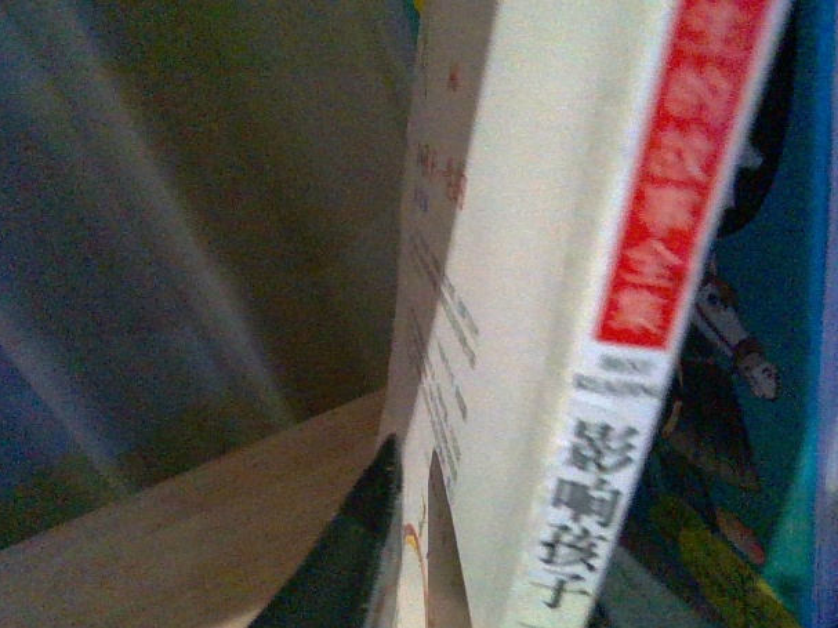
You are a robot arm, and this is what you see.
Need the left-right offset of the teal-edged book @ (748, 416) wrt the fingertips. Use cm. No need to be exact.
Right by 6 cm
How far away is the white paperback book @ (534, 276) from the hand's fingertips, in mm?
Roughly 50 mm
